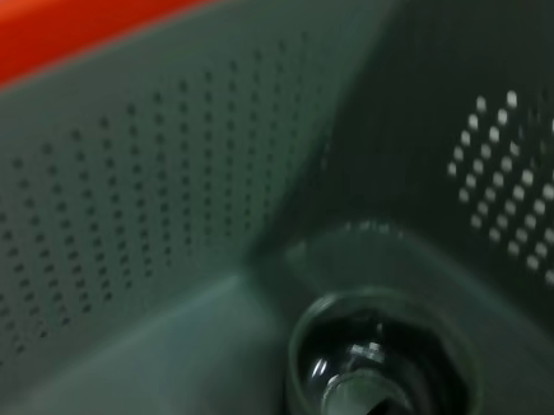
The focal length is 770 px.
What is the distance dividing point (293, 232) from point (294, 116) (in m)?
0.088

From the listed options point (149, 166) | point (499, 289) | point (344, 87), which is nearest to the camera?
point (149, 166)

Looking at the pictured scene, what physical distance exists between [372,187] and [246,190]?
0.079 metres

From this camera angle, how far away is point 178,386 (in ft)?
1.114

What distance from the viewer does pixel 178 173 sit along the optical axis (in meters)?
0.287

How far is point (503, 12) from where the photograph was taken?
0.942 ft

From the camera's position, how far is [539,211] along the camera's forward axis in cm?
32.8

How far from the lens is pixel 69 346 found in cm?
32.6

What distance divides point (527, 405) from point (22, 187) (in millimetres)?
237

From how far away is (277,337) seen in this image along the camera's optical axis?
1.176 feet

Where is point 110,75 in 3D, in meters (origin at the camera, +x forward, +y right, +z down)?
(0.229, -0.050, -0.039)

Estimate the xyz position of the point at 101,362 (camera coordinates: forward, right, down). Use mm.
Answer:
(342, -78, 69)

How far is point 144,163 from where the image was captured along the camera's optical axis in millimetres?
269

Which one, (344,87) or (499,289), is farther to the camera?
(499,289)

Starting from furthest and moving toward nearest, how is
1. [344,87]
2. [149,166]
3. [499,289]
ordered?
1. [499,289]
2. [344,87]
3. [149,166]

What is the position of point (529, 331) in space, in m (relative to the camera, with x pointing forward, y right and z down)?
(0.369, 0.117, 0.058)

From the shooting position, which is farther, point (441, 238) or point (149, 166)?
point (441, 238)

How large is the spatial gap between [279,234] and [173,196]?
9.2cm

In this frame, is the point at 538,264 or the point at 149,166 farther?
the point at 538,264

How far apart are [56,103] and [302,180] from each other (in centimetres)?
15.1

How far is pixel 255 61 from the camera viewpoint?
26.9 centimetres

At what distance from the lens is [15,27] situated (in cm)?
19.8
